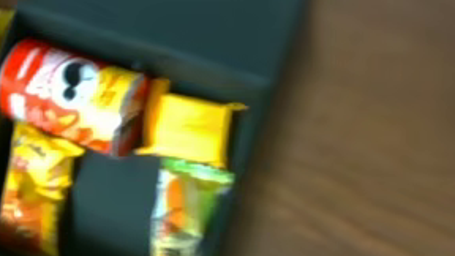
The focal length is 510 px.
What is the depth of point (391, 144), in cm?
42.2
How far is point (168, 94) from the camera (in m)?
0.418
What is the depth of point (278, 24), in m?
0.390
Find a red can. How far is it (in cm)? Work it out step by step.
Location: (76, 97)
Edge pixels: (59, 134), (83, 57)
Size in pixels = sqrt((83 - 59)**2 + (134 - 57)**2) = 81 px
Physical size ~ 6.1 cm
Distance = focal length * physical size / size in pixels = 510 * 6.1 / 81 = 38.4 cm
